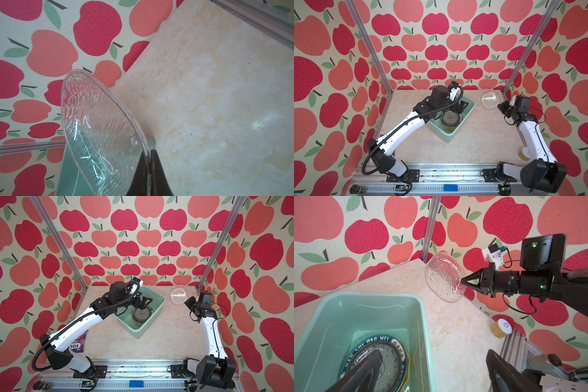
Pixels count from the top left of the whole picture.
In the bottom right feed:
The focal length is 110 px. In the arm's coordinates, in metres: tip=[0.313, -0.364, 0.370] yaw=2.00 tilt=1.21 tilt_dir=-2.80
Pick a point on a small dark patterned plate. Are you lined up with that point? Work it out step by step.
Small dark patterned plate: at (389, 358)
Going straight down, the gripper lands at: (407, 387)
Offset right in the picture ≈ -0.070 m
Offset up in the picture ≈ 0.066 m
Picture right, in the arm's axes = (cos(yaw), sin(yaw)) = (cos(2.00), sin(2.00)) = (-0.416, 0.909)
Picture up, in the arm's axes = (-sin(yaw), cos(yaw)) = (-0.909, -0.416)
Move = offset right × picture right + offset up × picture up = -0.070 × (-0.416, 0.909) + 0.066 × (-0.909, -0.416) = (-0.031, -0.091) m
Goal = tip + move = (0.313, -0.364) + (-0.031, -0.091) = (0.282, -0.455) m
Length of the move = √((-0.031)² + (-0.091)²) = 0.096 m
Lined up (within 0.02 m)? 0.096 ≥ 0.02, so no
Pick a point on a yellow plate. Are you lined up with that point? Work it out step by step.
Yellow plate: at (409, 358)
Going straight down, the gripper lands at: (407, 387)
Offset right in the picture ≈ -0.006 m
Offset up in the picture ≈ 0.070 m
Picture right, in the arm's axes = (cos(yaw), sin(yaw)) = (cos(2.00), sin(2.00)) = (-0.416, 0.909)
Picture up, in the arm's axes = (-sin(yaw), cos(yaw)) = (-0.909, -0.416)
Move = offset right × picture right + offset up × picture up = -0.006 × (-0.416, 0.909) + 0.070 × (-0.909, -0.416) = (-0.061, -0.035) m
Goal = tip + move = (0.313, -0.364) + (-0.061, -0.035) = (0.252, -0.399) m
Length of the move = √((-0.061)² + (-0.035)²) = 0.070 m
Lined up (within 0.02 m)? 0.070 ≥ 0.02, so no
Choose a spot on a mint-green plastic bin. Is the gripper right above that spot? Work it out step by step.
Mint-green plastic bin: at (329, 314)
Going straight down, the gripper lands at: (407, 387)
Offset right in the picture ≈ -0.218 m
Offset up in the picture ≈ 0.122 m
Picture right, in the arm's axes = (cos(yaw), sin(yaw)) = (cos(2.00), sin(2.00)) = (-0.416, 0.909)
Picture up, in the arm's axes = (-sin(yaw), cos(yaw)) = (-0.909, -0.416)
Move = offset right × picture right + offset up × picture up = -0.218 × (-0.416, 0.909) + 0.122 × (-0.909, -0.416) = (-0.020, -0.249) m
Goal = tip + move = (0.313, -0.364) + (-0.020, -0.249) = (0.293, -0.613) m
Length of the move = √((-0.020)² + (-0.249)²) = 0.250 m
Lined up (within 0.02 m)? 0.250 ≥ 0.02, so no
